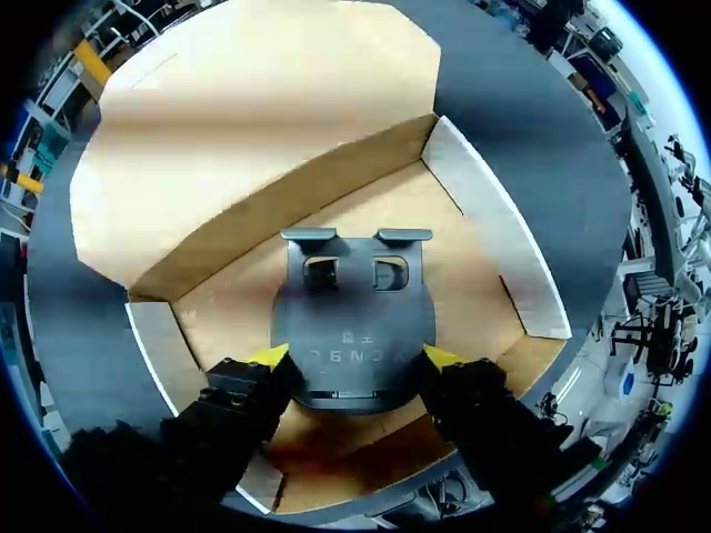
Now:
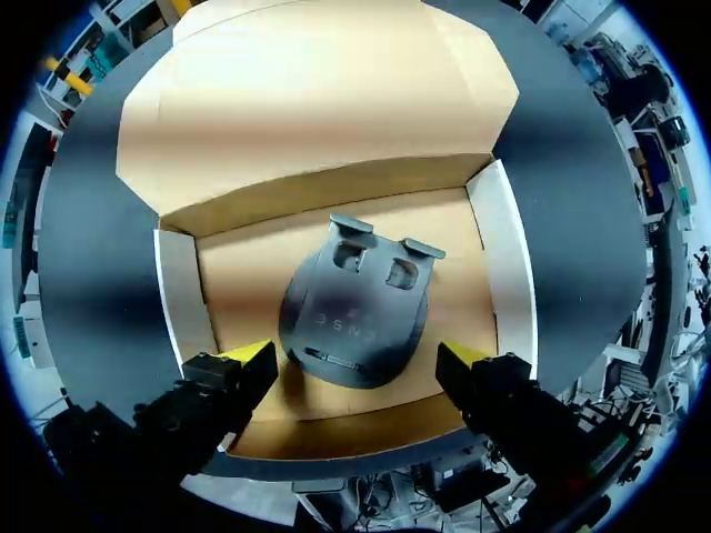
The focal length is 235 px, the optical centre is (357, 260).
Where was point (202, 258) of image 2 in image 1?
[184, 322]
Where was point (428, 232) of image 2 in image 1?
[400, 219]
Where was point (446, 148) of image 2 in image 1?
[383, 122]
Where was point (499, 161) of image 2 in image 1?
[445, 118]
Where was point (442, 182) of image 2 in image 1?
[396, 162]
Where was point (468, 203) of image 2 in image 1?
[430, 174]
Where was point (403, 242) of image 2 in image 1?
[378, 235]
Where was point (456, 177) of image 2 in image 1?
[407, 151]
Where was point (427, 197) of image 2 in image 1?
[386, 183]
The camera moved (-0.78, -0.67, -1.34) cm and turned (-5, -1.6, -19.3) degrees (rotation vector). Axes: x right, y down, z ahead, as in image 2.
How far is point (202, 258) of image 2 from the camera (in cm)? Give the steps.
Same point in image 1: (184, 322)
Lens distortion: too large to triangulate
Depth by eye ≈ 12.8 cm
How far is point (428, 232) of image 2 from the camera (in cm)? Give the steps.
Same point in image 1: (400, 219)
Lens distortion: small
With the camera's turn undone = (400, 219) rotated by (5, 1.6, 19.3) degrees = (422, 216)
Shift in y = 216 − 232 = -16 px
Pixels from centre = 216 − 260 = -44 px
Depth = (focal length × move down − pixels from centre × move ahead) / shift = (235 × (-0.67) − (-44) × (-1.34)) / (-16) = (-157.45 − 58.96) / (-16) = -216.41 / (-16) = 13.5 cm
